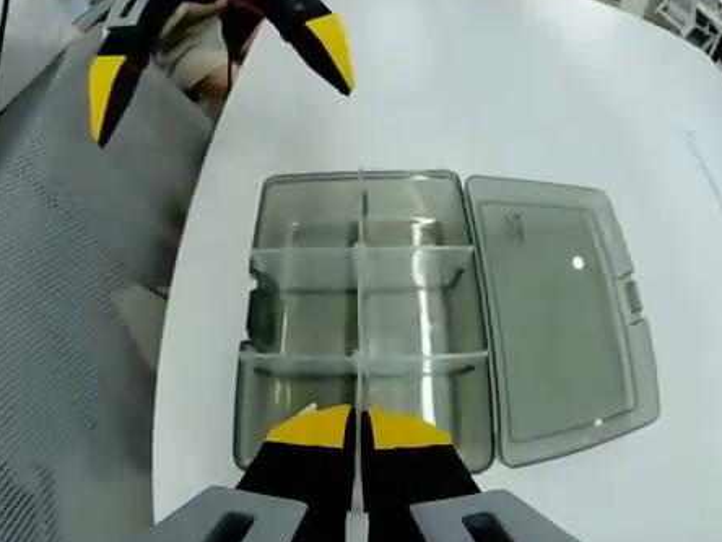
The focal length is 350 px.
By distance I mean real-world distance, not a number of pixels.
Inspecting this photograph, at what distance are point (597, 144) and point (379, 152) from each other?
22.1 cm

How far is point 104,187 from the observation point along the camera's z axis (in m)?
0.198

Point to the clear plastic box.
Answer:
(301, 329)

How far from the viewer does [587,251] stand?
19.1 cm

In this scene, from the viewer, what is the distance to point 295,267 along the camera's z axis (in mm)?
184

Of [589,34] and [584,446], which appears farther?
[589,34]

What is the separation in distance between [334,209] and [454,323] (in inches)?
4.10

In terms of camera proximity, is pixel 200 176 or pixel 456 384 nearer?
pixel 456 384

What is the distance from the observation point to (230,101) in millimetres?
306

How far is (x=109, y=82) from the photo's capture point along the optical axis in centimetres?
11.6

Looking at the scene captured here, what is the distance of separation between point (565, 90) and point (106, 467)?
539 millimetres

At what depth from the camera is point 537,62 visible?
32.4 centimetres

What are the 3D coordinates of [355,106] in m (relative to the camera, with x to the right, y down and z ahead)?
(-0.005, -0.149, 0.288)

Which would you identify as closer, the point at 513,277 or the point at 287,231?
the point at 513,277

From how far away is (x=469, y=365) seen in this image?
0.167 metres

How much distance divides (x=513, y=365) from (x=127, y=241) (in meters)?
0.271

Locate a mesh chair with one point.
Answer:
(34, 347)

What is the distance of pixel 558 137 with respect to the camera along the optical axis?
267mm

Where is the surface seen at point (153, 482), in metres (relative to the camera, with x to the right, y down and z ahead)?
(-0.134, 0.140, 0.162)
